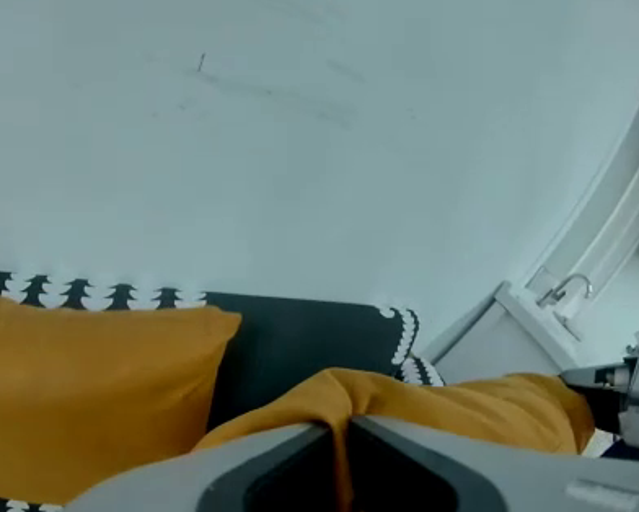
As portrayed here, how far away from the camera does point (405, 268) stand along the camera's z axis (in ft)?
1.670

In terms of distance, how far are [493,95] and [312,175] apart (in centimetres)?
34.9

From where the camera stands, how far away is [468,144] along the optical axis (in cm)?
38.8

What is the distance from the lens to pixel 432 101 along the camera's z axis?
1.082 ft

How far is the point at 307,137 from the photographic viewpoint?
0.311 metres

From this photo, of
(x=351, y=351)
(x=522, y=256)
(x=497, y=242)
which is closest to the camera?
(x=351, y=351)

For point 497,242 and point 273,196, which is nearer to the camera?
point 273,196

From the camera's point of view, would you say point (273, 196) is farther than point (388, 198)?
No

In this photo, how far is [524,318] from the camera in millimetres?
635

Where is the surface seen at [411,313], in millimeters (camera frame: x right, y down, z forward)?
(228, 139, 571)

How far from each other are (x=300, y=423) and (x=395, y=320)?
1.552 feet

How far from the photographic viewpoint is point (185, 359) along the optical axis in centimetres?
17.2

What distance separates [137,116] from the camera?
0.750ft

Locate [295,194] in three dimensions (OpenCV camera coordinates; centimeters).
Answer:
(-3.3, -8.6, 34.7)

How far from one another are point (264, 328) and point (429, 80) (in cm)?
44.8

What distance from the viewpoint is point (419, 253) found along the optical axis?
0.498 metres

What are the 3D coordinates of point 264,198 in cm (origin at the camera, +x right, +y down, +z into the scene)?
(-7.3, -7.9, 33.3)

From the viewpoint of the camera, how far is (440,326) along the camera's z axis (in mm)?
738

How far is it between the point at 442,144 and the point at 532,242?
57.5 cm

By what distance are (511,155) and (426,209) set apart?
0.237 metres

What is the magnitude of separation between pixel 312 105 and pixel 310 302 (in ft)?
1.012

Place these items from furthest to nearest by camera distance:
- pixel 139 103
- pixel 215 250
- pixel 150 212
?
1. pixel 215 250
2. pixel 150 212
3. pixel 139 103

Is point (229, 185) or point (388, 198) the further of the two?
point (388, 198)
